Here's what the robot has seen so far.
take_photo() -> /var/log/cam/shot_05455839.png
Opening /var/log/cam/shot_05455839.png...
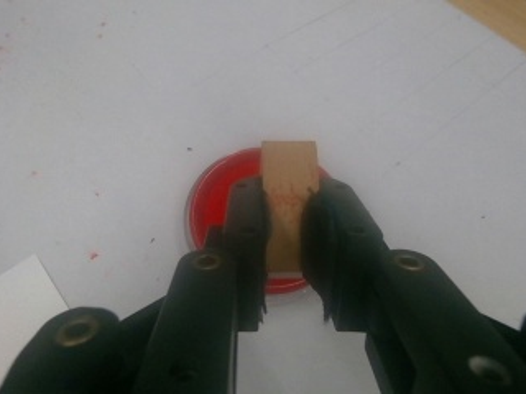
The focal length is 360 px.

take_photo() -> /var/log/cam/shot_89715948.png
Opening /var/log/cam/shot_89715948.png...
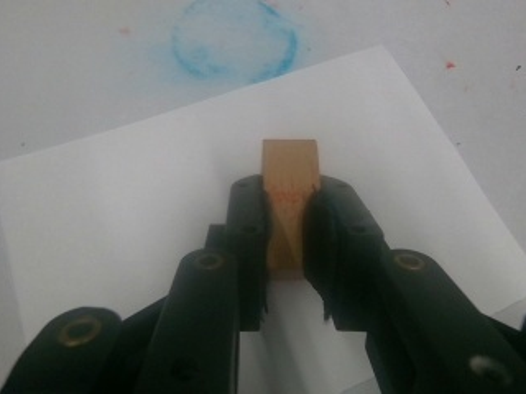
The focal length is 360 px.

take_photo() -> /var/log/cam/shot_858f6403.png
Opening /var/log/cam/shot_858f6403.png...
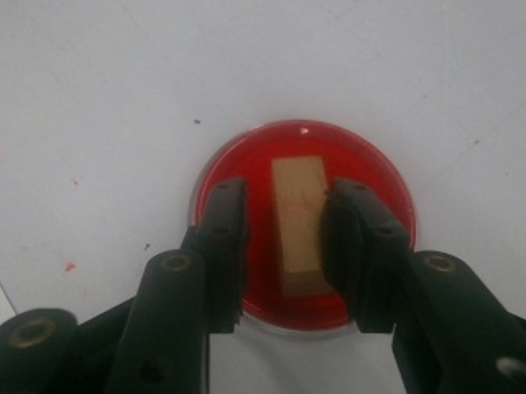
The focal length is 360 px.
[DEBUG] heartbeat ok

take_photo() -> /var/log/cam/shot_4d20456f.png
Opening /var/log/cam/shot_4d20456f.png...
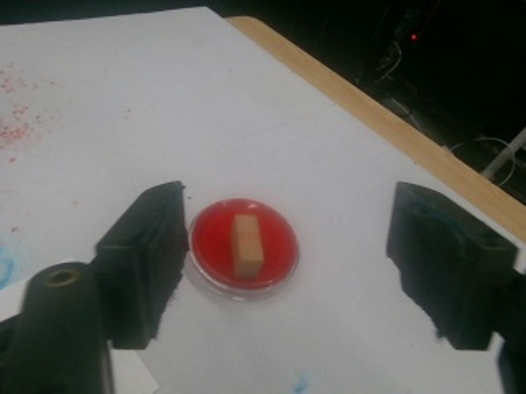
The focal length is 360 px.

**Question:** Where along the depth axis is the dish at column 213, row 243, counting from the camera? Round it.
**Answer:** approximately 10 in

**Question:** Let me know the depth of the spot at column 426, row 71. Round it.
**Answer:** approximately 67 in

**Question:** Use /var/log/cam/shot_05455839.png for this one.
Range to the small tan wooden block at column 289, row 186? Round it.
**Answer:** approximately 4 in

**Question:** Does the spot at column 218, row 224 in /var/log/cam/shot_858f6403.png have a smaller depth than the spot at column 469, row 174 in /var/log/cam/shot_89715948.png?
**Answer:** yep

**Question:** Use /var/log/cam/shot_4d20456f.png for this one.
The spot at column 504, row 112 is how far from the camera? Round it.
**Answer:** approximately 56 in

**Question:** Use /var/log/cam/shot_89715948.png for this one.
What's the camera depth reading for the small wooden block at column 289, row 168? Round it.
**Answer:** approximately 4 in

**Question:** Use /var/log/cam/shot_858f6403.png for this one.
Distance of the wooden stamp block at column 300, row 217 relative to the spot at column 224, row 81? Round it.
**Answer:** approximately 4 in

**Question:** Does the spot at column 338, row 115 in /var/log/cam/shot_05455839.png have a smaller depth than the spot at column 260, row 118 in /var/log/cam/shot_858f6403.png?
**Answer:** nope

